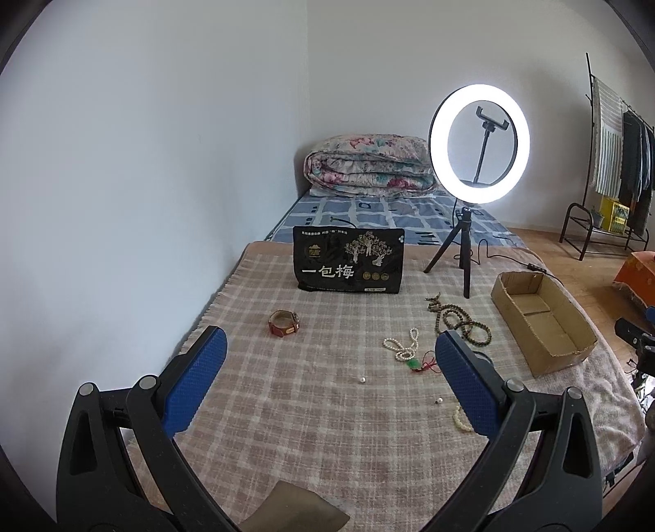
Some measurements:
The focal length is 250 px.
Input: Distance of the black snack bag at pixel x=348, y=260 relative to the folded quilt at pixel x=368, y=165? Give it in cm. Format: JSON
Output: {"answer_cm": 85.1}
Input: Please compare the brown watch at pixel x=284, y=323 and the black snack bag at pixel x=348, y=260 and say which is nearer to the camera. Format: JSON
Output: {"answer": "brown watch"}
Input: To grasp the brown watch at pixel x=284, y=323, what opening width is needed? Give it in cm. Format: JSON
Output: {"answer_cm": 5.8}
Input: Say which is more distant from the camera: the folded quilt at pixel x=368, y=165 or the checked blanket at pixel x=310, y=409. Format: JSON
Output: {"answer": "folded quilt"}
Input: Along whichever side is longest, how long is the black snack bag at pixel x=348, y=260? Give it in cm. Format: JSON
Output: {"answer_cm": 23.6}
